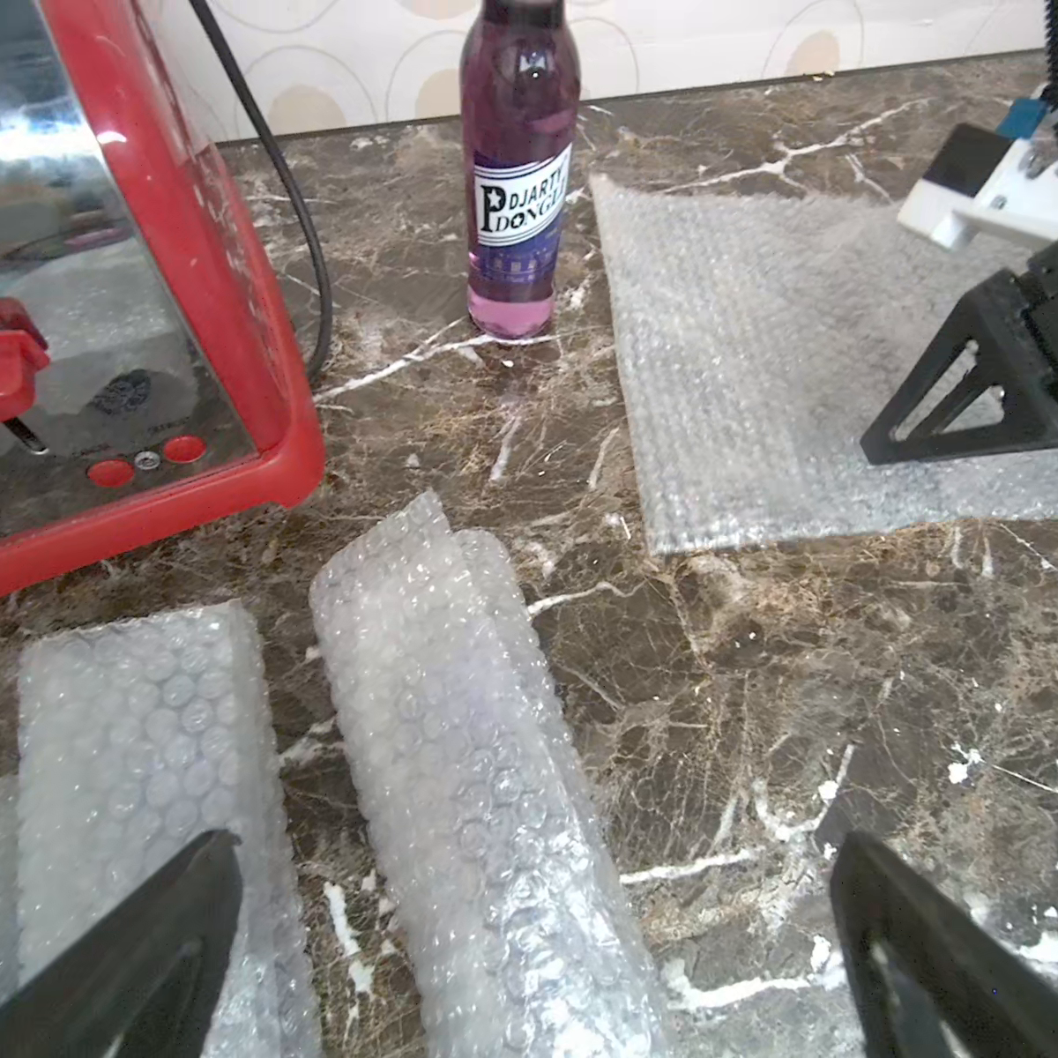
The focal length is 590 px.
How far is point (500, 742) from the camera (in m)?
0.20
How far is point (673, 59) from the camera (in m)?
0.50
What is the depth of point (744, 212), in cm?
42.3
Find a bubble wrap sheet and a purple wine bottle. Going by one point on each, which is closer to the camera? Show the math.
Bubble wrap sheet: at (781, 302), depth ≈ 38.8 cm
Purple wine bottle: at (522, 53), depth ≈ 23.6 cm
Depths: 23.6 < 38.8
Closer to the camera: purple wine bottle
